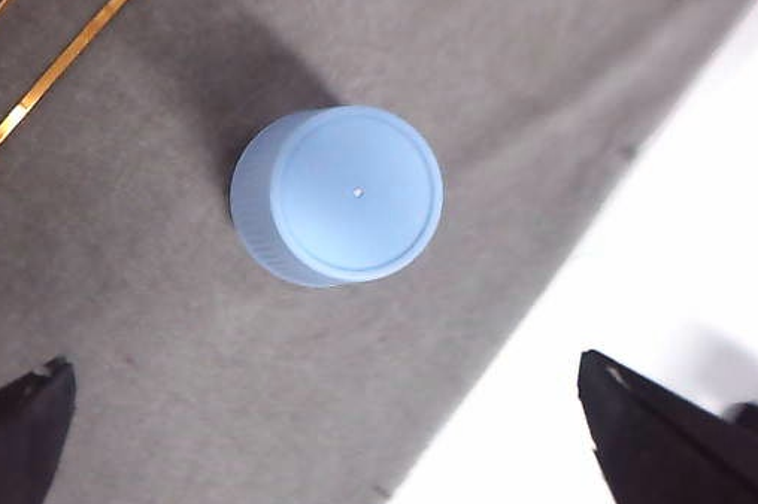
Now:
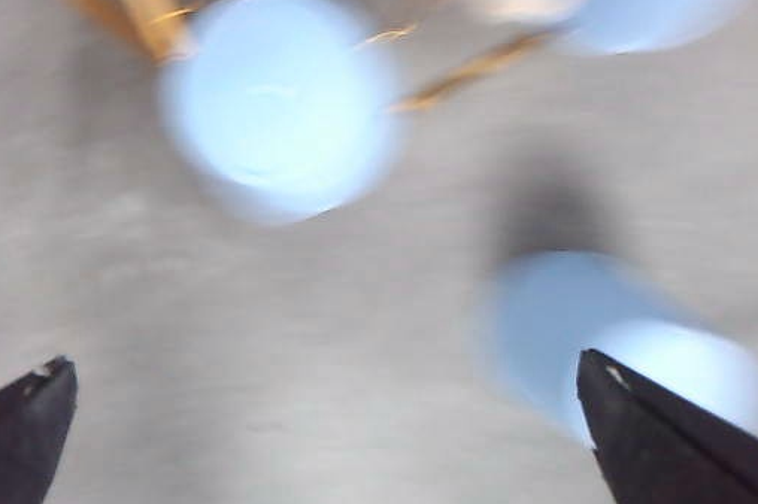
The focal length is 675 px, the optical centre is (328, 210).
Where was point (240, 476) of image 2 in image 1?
hidden
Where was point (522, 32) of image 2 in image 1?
out of view
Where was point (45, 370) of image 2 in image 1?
on the gripper
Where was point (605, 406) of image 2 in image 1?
on the gripper
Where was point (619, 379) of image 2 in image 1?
on the gripper
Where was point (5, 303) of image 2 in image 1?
out of view
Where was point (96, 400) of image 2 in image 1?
out of view
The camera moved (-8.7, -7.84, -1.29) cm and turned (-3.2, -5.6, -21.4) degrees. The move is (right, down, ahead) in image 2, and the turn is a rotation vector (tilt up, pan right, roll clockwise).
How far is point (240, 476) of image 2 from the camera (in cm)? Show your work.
Same point in image 1: hidden, so can't triangulate
Depth by eye: about 35.9 cm
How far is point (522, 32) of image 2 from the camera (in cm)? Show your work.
Same point in image 1: out of view, so can't triangulate
Depth by eye: about 34.0 cm
